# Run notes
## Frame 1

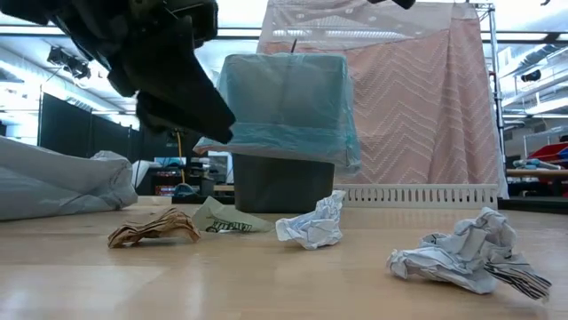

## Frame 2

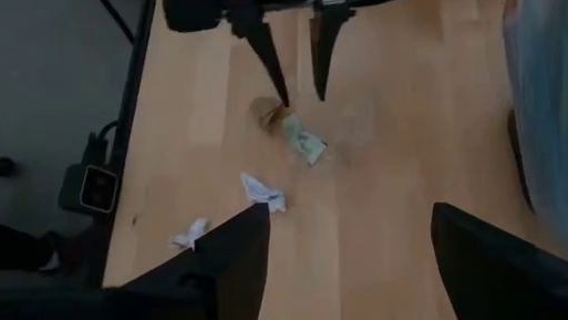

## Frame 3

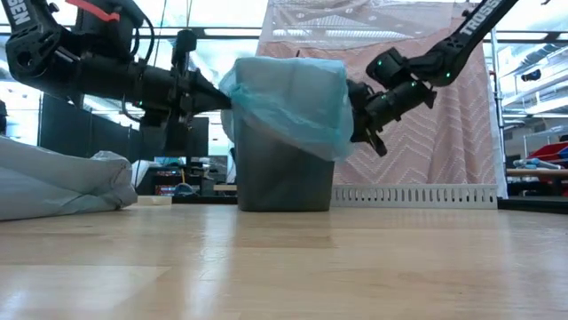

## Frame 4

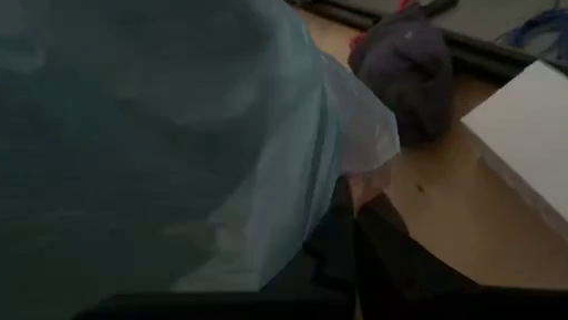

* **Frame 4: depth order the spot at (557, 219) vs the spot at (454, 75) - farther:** The spot at (454, 75)
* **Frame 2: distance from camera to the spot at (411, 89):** 0.385 m
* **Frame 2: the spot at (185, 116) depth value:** 0.438 m
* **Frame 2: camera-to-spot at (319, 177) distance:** 0.374 m
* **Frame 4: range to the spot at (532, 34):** 0.993 m
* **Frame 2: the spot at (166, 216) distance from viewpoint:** 0.398 m
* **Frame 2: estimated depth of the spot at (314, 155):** 0.384 m
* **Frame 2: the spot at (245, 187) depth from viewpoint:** 0.378 m
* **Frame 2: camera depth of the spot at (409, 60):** 0.398 m
